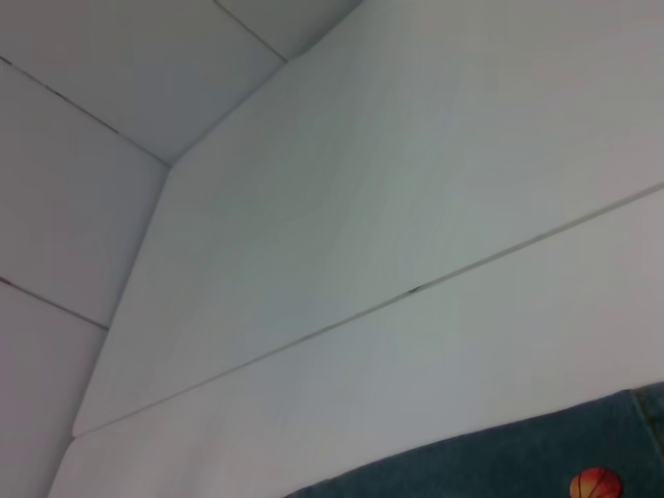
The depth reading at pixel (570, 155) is 460mm.
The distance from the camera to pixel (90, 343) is 1049mm.
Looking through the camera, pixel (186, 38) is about 1029mm away.
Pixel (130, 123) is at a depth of 1198mm.
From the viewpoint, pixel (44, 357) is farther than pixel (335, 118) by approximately 201mm.
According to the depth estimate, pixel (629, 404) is 330mm from the camera.
